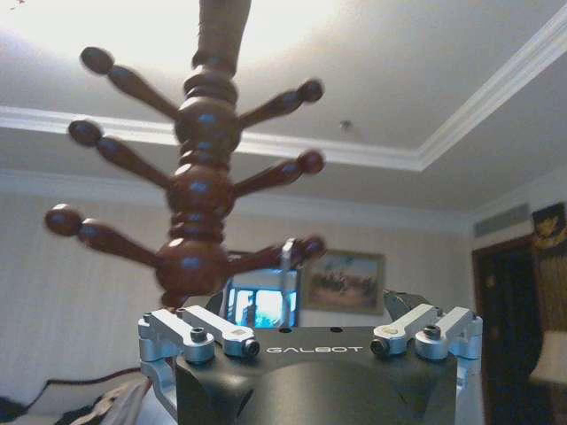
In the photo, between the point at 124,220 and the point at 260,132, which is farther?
the point at 124,220

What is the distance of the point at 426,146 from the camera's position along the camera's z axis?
2.654 metres

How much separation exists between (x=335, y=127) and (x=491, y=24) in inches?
44.06

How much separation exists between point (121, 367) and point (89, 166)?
1.842 m

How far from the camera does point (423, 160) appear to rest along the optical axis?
2.740 metres

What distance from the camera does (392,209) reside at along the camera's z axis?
3.762m

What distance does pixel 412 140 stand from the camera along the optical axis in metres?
2.602

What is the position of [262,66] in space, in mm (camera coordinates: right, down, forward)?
(-125, -843, 1951)

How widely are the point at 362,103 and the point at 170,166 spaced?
1747 millimetres

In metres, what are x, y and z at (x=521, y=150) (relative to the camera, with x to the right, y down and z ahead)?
(1.642, -0.460, 2.405)

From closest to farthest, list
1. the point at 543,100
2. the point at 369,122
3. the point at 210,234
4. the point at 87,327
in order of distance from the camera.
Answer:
1. the point at 210,234
2. the point at 543,100
3. the point at 369,122
4. the point at 87,327

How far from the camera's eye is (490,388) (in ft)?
10.581

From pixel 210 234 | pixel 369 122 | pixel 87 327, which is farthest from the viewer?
pixel 87 327

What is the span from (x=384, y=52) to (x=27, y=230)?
11.504 ft

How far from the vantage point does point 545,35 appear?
5.202ft

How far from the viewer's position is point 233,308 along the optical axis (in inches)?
129.49

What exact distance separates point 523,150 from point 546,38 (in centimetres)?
100.2

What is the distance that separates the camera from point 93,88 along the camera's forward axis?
226.3 centimetres

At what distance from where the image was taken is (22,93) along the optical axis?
7.788ft

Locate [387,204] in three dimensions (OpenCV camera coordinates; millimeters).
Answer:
(1072, -136, 3648)

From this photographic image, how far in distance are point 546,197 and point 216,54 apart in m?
3.175

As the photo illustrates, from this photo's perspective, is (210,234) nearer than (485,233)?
Yes
